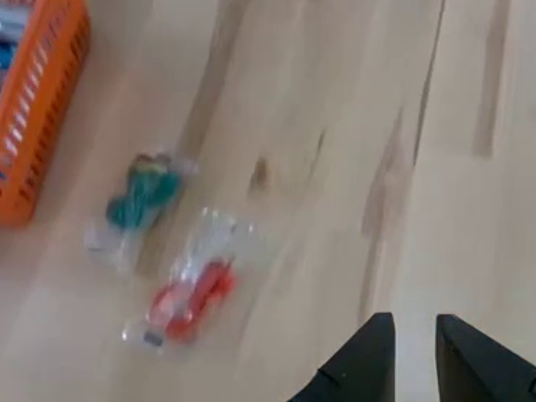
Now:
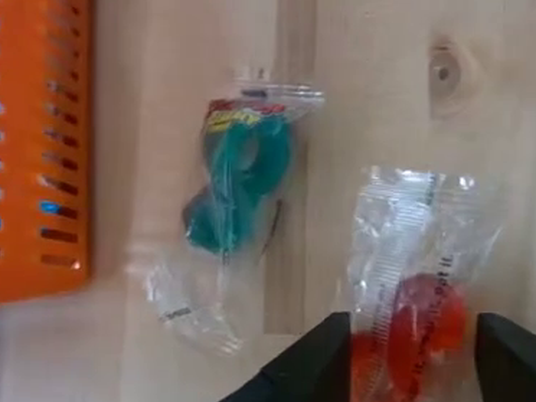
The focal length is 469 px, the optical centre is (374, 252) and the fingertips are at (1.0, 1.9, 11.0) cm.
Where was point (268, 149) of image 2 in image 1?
[164, 186]
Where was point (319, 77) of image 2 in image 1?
[199, 160]
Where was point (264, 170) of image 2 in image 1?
[160, 196]
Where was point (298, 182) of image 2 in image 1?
[173, 207]
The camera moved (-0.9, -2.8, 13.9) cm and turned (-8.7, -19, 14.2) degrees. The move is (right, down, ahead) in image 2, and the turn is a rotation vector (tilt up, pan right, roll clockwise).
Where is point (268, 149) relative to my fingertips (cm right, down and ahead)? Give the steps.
Match in image 1: (164, 186)
Lens distortion: too large to triangulate
Depth ≈ 11.7 cm
Right of the camera = (x − centre x) × depth / focal length = (268 − 374) × 11.7 / 469 = -2.6 cm
Down from the camera = (y − centre y) × depth / focal length = (149 − 252) × 11.7 / 469 = -2.6 cm
Offset = (right, down, depth) − fingertips = (-2.6, -2.6, 11.7) − (1.0, 1.9, 11.0) = (-3.6, -4.5, 0.7) cm
Between the fingers? no
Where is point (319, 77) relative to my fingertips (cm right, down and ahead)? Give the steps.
Match in image 1: (199, 160)
Lens distortion: small
Corrected for the turn = (199, 160) rotated by (8.7, 19, -14.2) degrees = (333, 119)
Parallax in y = 119 − 77 = 42 px
Pixels from centre = 119 − 252 = -133 px
Depth = (focal length × move down − pixels from centre × move ahead) / parallax = (469 × (-2.8) − (-133) × 13.9) / 42 = (-1313.2 − (-1848.7)) / 42 = 535.5 / 42 = 12.8 cm
Right of the camera = (x − centre x) × depth / focal length = (319 − 374) × 12.8 / 469 = -1.5 cm
Down from the camera = (y − centre y) × depth / focal length = (77 − 252) × 12.8 / 469 = -4.8 cm
Offset = (right, down, depth) − fingertips = (-1.5, -4.8, 12.8) − (1.0, 1.9, 11.0) = (-2.5, -6.7, 1.8) cm
Between the fingers? no
